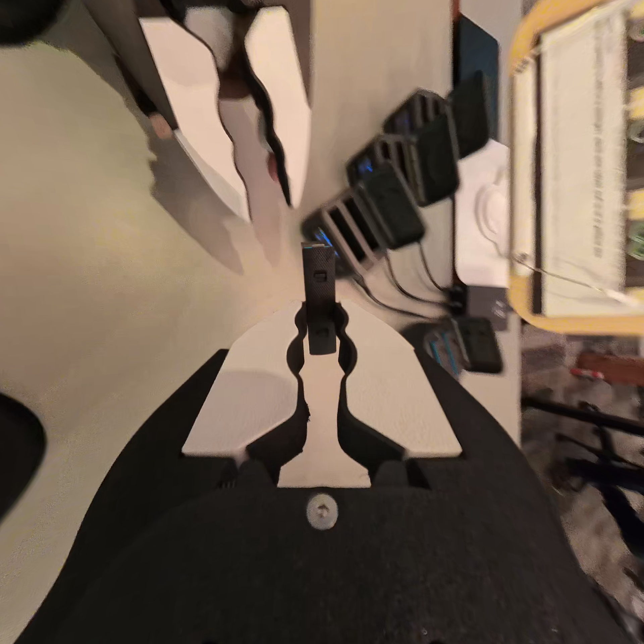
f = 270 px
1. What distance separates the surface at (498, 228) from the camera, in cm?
41.8 cm.
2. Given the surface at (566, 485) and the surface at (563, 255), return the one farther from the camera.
The surface at (566, 485).
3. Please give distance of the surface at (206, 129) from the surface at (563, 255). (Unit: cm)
32.6 cm.
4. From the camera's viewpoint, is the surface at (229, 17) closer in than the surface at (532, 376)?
Yes.
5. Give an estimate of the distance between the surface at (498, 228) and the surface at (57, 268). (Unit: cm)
52.5 cm.
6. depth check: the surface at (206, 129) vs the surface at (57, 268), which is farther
The surface at (57, 268).
